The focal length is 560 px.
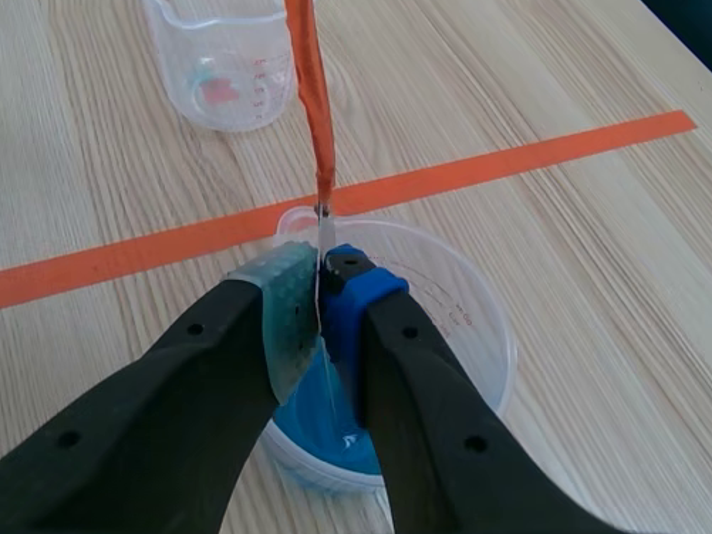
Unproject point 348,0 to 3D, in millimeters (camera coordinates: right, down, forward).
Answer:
(-5, -198, 406)

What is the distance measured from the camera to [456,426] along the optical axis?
0.227 feet

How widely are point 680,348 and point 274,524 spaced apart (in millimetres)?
233

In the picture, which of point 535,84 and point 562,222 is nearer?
point 562,222

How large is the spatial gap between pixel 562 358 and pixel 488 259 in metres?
0.066

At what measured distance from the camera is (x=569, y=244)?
32.6 cm

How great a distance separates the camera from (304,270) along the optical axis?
12.1 centimetres

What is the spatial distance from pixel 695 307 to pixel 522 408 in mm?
134

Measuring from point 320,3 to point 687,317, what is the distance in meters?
0.322

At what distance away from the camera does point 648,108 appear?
1.315 ft

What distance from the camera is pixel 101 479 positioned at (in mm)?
63

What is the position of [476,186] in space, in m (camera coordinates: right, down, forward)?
(0.074, -0.049, 0.336)

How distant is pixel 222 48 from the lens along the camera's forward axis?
0.259 meters

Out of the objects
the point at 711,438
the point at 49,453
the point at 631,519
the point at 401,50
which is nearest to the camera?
the point at 49,453

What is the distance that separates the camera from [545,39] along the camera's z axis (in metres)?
0.423

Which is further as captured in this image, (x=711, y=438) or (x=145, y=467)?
(x=711, y=438)

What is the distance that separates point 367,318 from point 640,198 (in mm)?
319

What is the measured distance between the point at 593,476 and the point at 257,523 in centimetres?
15.5

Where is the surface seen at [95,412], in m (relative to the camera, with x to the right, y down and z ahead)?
(-0.033, 0.018, 0.071)

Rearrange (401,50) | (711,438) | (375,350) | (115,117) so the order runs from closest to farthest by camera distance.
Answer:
(375,350), (711,438), (115,117), (401,50)

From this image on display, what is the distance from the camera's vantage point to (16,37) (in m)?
0.337

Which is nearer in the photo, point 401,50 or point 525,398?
point 525,398

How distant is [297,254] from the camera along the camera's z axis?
0.122 meters
